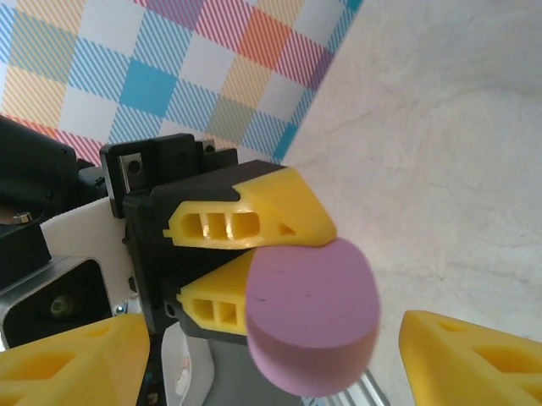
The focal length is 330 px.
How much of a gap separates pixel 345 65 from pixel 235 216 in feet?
1.849

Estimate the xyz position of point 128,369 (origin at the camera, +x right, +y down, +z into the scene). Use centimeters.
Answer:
(-3.4, 4.1, 8.2)

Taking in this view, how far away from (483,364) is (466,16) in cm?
48.1

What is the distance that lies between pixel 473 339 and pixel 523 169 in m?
0.323

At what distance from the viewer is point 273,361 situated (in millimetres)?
91

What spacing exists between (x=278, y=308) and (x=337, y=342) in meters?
0.019

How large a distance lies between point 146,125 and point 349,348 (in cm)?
66.7

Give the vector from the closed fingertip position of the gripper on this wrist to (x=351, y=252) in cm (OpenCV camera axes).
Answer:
(2.7, -1.9, 2.0)

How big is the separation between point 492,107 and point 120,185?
383mm

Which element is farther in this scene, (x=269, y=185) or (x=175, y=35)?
(x=175, y=35)

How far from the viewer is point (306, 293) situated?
9.7 centimetres

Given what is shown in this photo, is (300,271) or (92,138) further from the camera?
(92,138)

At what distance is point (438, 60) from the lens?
0.429m

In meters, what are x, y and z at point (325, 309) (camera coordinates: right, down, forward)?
(0.016, 0.029, 0.092)

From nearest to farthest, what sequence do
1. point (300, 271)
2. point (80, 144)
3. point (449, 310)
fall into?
point (300, 271)
point (449, 310)
point (80, 144)

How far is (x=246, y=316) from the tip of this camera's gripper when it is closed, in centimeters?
0.9

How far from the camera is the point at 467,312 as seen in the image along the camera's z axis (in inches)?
12.95

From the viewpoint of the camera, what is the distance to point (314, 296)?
0.096m

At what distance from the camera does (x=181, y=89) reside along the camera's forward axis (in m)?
0.653

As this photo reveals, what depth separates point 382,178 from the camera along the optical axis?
46.6cm

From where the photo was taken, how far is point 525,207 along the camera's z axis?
30.7 centimetres

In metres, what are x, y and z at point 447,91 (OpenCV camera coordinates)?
(0.223, -0.139, 0.407)

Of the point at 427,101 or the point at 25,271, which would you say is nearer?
the point at 25,271

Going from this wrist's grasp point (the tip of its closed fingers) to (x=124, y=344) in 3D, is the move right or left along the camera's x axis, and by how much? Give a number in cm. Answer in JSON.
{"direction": "left", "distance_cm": 3.6}

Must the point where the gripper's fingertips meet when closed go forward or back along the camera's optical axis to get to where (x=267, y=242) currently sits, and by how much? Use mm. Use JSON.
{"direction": "forward", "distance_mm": 28}

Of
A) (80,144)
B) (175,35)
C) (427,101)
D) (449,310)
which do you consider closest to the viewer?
(449,310)

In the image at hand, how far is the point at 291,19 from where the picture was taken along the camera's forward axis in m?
0.654
